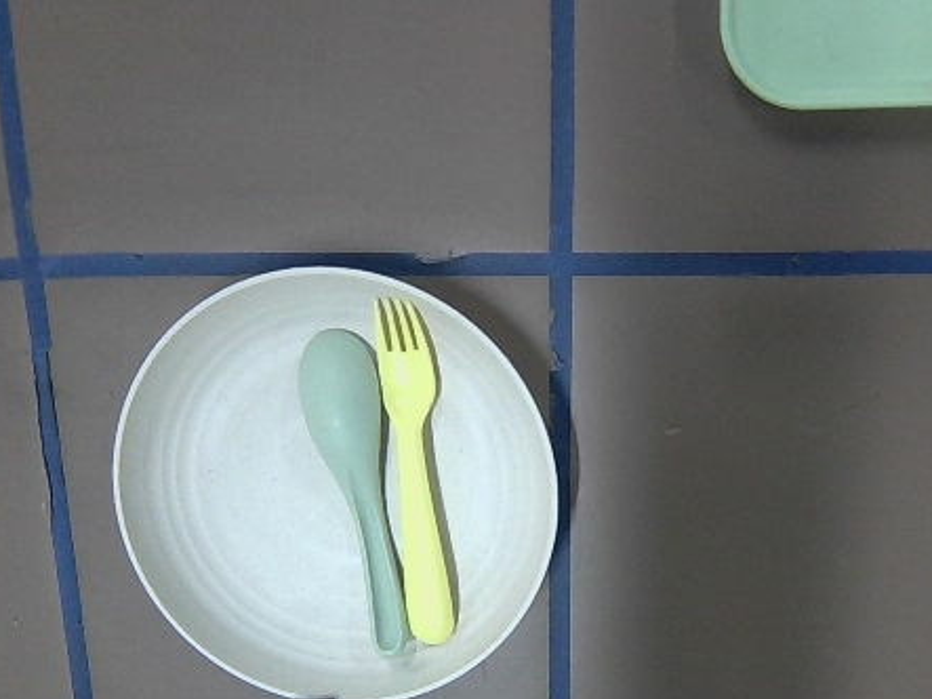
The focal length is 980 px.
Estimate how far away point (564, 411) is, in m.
0.442
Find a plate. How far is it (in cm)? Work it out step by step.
Pixel: (236, 523)
Endpoints: (114, 486), (556, 486)
Span in pixels = 556 - 114 = 442 px
Physical span ≈ 19.4 cm
Depth = focal length · physical span / span in pixels = 980 · 19.4 / 442 = 43.0 cm
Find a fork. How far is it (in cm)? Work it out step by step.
Pixel: (400, 329)
Endpoints: (399, 299), (438, 642)
Span in pixels = √((438 - 399)² + (642 - 299)²) = 345 px
Physical span ≈ 15.5 cm
Depth = focal length · physical span / span in pixels = 980 · 15.5 / 345 = 44.0 cm
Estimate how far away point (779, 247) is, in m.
0.416
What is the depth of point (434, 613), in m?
0.447
